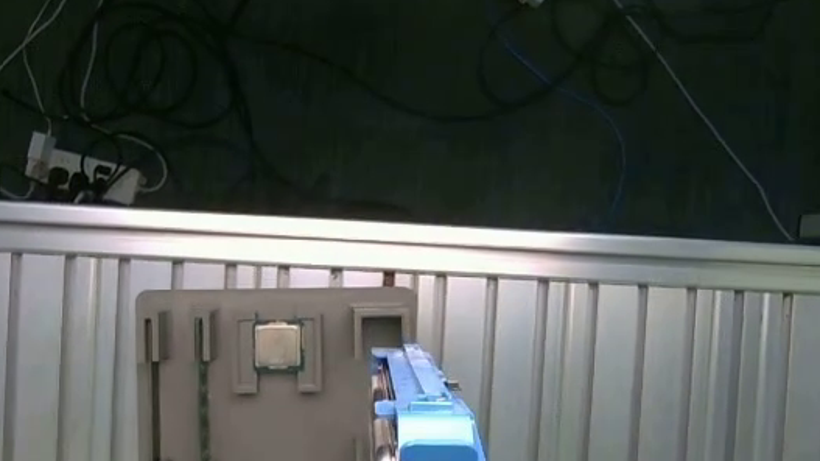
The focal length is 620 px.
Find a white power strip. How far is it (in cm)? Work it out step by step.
Location: (45, 156)
Edges: (28, 152), (135, 195)
Size in pixels = sqrt((135 - 28)**2 + (195 - 152)**2) = 115 px
Actual size ~ 23.7 cm
Depth = focal length * actual size / size in pixels = 620 * 23.7 / 115 = 127.8 cm
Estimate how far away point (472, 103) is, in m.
1.284
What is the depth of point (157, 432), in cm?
45.1
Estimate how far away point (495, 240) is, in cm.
47.1
